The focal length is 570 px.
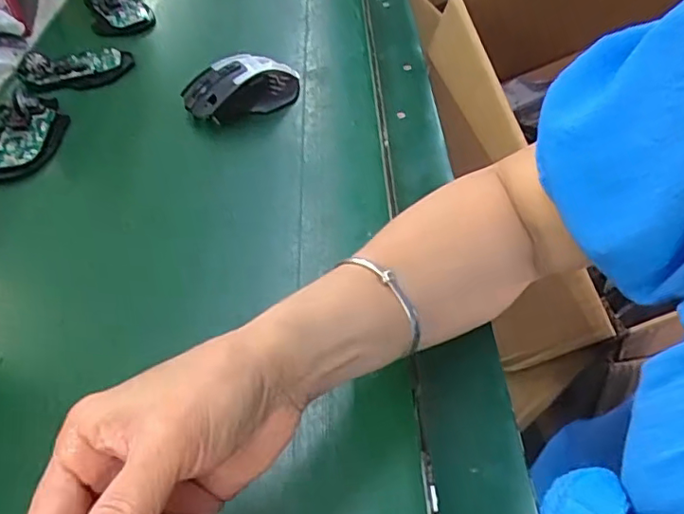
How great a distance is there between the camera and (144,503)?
0.606 ft

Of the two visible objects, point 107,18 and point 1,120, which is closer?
point 1,120

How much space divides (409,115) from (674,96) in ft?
1.005

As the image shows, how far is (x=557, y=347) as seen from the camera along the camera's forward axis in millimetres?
499

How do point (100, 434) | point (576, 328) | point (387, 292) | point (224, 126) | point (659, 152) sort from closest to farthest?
1. point (100, 434)
2. point (659, 152)
3. point (387, 292)
4. point (576, 328)
5. point (224, 126)

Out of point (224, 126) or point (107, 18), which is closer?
point (224, 126)

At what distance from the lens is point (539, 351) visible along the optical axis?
1.729ft

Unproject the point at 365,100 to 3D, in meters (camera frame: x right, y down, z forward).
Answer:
(0.024, -0.161, 0.584)

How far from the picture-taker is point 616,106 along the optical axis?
254mm

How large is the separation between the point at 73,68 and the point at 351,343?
0.498 metres

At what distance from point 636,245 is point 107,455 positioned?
233mm

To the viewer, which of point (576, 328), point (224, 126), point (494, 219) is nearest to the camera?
point (494, 219)

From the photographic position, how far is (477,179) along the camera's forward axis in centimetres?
34.9

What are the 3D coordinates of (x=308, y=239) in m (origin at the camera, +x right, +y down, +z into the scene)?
(-0.025, -0.013, 0.419)

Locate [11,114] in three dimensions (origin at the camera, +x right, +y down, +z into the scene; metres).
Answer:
(-0.315, -0.136, 0.541)

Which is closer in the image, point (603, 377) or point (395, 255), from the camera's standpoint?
point (395, 255)

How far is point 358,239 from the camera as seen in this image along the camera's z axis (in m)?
0.424

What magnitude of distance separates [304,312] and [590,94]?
6.66 inches

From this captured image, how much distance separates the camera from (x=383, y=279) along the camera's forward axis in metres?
0.283

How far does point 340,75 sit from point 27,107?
0.308 meters

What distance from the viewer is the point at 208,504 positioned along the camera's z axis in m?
0.243

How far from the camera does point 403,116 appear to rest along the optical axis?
52.2cm

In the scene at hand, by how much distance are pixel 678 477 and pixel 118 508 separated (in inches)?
7.95
